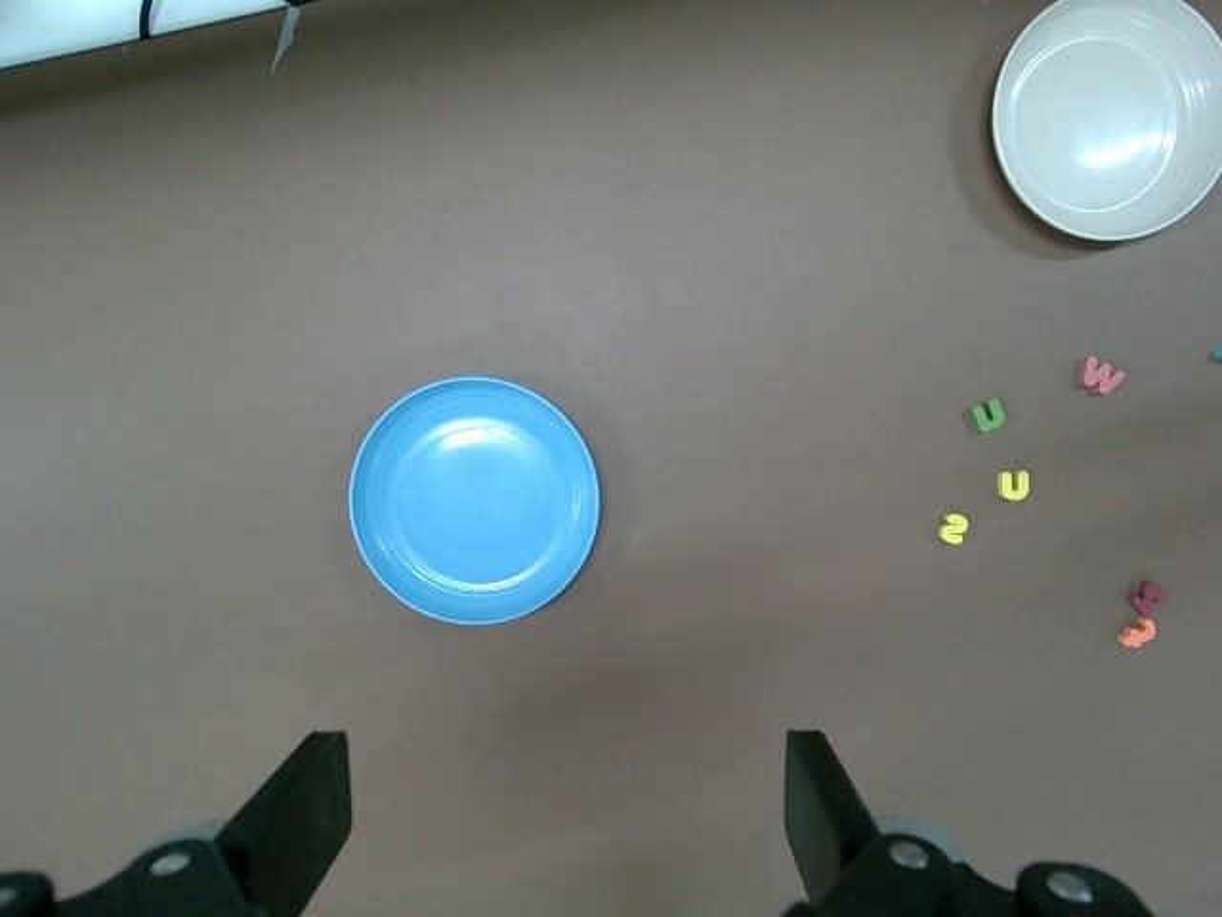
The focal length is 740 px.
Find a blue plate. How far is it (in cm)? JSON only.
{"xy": [472, 495], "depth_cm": 60.5}
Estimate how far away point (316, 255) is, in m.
0.595
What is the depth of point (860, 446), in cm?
61.8
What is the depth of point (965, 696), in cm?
63.5
